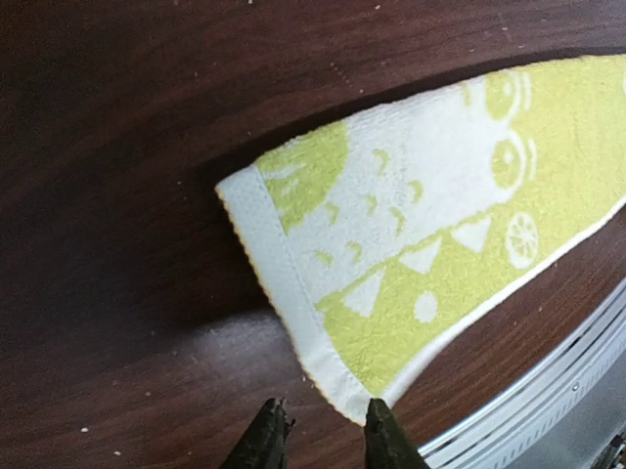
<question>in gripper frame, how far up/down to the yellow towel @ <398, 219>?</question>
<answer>Up by 0.040 m</answer>
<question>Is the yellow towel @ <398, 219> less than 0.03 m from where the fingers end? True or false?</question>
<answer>False</answer>
